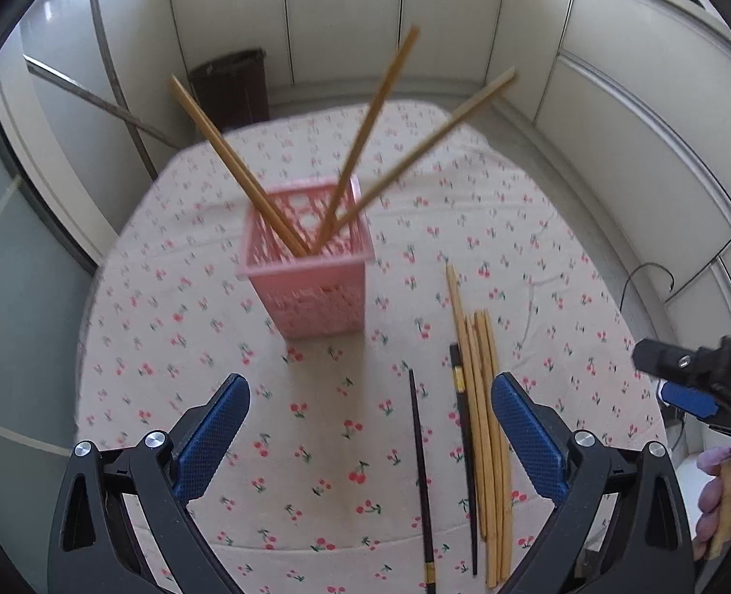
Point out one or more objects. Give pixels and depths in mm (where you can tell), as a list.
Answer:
- cherry-print tablecloth (323, 443): 202 mm
- leaning pole (114, 108)
- pink perforated basket (310, 262): 158 mm
- dark bin (231, 91): 652 mm

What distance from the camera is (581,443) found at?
0.195 ft

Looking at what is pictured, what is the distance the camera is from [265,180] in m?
0.34

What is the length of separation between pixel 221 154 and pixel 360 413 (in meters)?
0.21

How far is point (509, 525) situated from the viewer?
158 mm

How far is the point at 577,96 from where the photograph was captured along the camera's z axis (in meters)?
0.55

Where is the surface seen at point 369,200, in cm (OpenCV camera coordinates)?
(0.2, -5.3, 15.8)

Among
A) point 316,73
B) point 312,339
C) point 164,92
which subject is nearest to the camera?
point 312,339

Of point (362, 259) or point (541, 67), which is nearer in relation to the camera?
point (362, 259)

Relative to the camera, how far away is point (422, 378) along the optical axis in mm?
228

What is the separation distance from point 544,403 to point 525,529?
4.43 inches

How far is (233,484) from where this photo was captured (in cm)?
18.1

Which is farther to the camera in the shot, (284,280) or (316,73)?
(316,73)

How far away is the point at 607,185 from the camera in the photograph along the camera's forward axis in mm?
580

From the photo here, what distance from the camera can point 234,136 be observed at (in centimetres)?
40.4

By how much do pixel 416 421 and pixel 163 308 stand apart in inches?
10.34

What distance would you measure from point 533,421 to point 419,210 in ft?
0.91

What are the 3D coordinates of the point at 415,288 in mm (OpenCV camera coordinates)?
(46, -8, 269)
